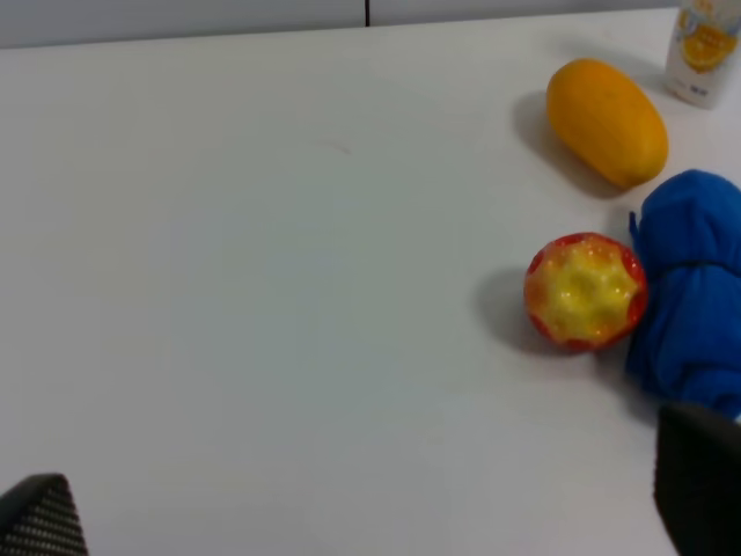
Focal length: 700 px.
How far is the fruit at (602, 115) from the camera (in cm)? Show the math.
Actual size ≈ 10.7 cm
Edge pixels: (558, 71), (659, 172)
Apparent size = sqrt((659 - 558)^2 + (172 - 71)^2) = 143 px
Distance = focal length * actual size / apparent size = 700 * 10.7 / 143 = 52.4 cm
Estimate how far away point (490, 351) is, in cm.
44.0
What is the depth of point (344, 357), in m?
0.436
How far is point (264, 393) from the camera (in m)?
0.419
